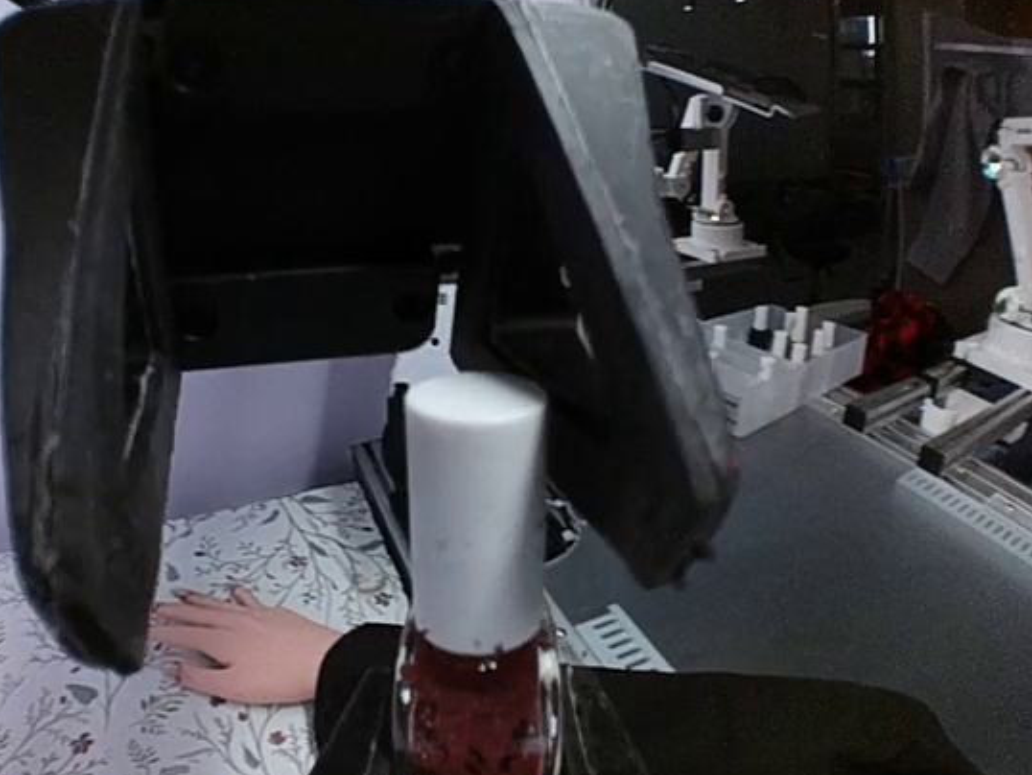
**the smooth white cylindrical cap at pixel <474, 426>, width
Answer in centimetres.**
1.4 centimetres

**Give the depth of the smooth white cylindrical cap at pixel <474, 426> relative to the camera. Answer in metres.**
0.064 metres

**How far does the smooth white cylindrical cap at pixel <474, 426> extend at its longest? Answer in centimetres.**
3.2 centimetres

